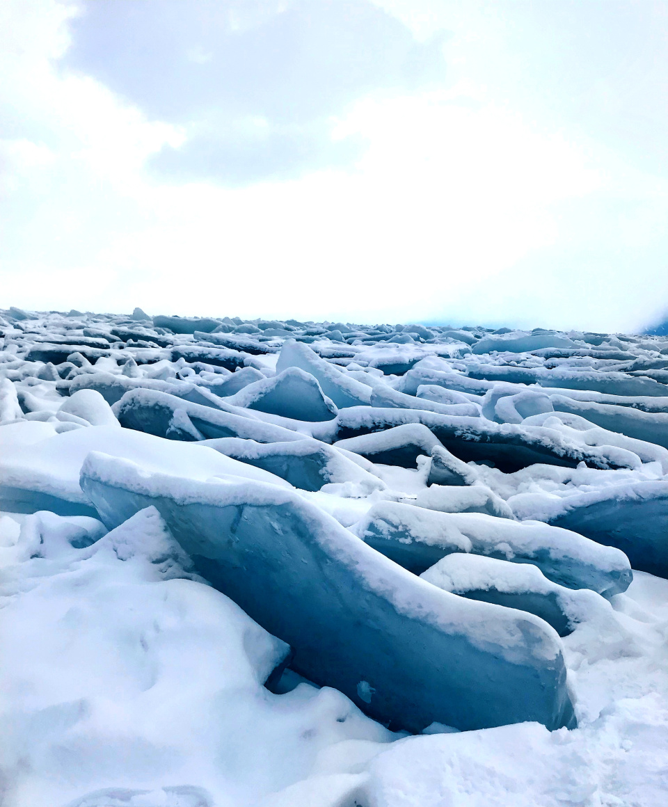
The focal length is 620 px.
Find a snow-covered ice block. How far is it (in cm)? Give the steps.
Pixel: (348, 606)
Opposite edges: (85, 465), (570, 723)
Span in the image = sqrt((570 - 85)^2 + (723 - 465)^2) = 549 px
Real span ≈ 150.0 cm
Depth = focal length * real span / span in the image = 620 * 150.0 / 549 = 169.4 cm
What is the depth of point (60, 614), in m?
1.70
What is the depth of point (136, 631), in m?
1.66
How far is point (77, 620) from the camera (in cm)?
167.7
